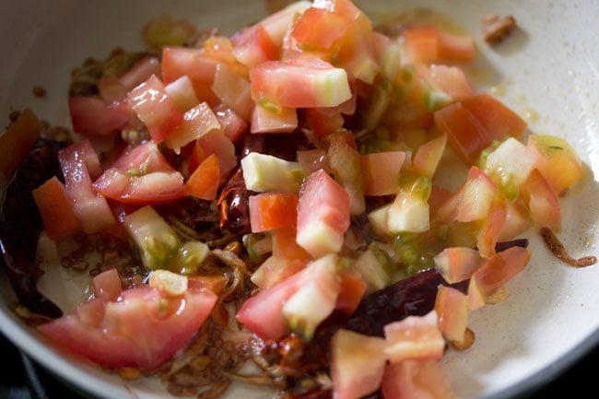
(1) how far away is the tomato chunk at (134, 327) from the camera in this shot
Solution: 0.271 metres
